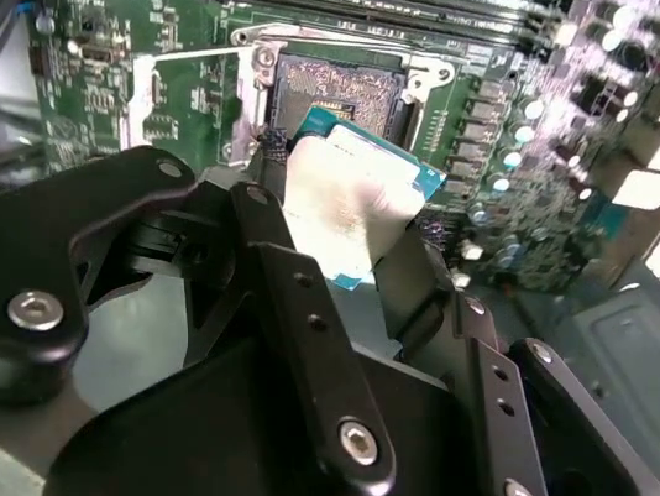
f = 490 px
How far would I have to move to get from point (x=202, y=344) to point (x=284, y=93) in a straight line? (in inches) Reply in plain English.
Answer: Best guess: 6 inches.
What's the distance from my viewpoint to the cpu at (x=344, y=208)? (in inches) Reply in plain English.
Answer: About 6 inches.
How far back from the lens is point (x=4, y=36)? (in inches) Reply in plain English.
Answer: Around 7 inches.
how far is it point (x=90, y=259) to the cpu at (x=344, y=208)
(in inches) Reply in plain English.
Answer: About 3 inches, straight-line.
